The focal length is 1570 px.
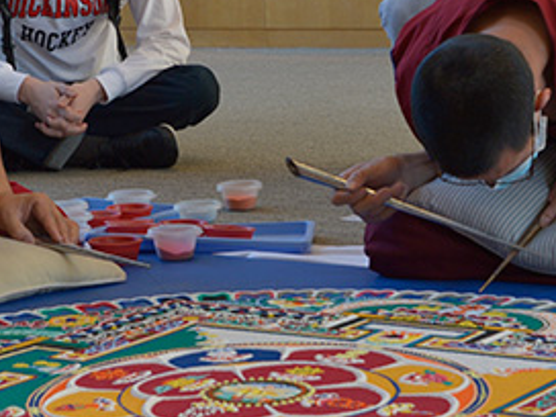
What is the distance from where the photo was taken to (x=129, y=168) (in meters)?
4.51

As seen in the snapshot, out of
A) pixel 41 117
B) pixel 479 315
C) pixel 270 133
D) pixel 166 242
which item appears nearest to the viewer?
pixel 479 315

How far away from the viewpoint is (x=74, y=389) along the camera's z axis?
2221 mm

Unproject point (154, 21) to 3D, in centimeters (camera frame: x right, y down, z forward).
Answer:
(-34, -51, 425)

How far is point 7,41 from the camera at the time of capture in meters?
4.26

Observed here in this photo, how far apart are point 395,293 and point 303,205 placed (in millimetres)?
1048

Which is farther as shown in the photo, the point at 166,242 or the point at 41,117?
the point at 41,117

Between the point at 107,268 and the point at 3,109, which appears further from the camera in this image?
the point at 3,109

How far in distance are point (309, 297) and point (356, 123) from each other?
233 centimetres

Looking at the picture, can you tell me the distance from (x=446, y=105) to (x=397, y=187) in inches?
22.2

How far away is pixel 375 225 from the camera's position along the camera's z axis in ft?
9.74

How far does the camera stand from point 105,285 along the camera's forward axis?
293 cm

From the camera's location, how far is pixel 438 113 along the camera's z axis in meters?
2.37

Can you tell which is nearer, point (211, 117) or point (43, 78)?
point (43, 78)

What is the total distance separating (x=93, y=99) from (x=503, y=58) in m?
1.91

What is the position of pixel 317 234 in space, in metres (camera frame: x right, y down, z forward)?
(0.09, 0.06, 3.49)

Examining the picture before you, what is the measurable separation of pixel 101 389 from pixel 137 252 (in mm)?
960

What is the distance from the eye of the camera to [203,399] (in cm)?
216

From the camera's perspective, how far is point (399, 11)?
393cm

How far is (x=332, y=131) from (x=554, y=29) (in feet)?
7.44

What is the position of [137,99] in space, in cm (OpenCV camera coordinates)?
(-39, -31, 439)

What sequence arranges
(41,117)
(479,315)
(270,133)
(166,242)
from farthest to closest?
(270,133) > (41,117) > (166,242) > (479,315)

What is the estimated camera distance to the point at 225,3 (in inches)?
300
